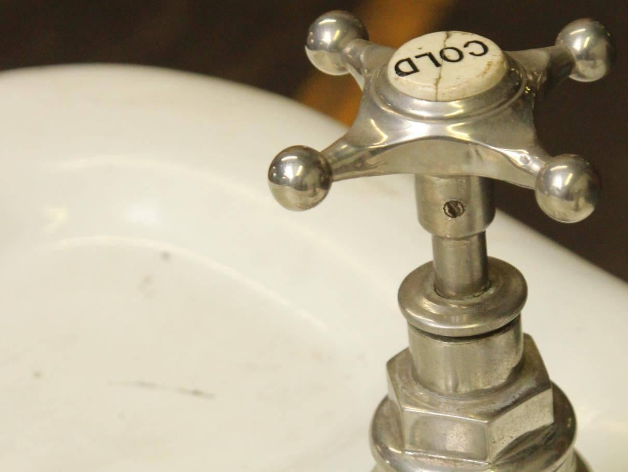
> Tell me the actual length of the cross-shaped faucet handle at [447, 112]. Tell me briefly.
Roughly 6.8 cm at its longest.
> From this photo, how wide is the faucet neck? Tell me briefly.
1.3 cm wide.
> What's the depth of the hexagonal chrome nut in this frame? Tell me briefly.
Close to 47.6 cm.
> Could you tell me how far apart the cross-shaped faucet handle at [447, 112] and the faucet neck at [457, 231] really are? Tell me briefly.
It comes to 2.8 cm.
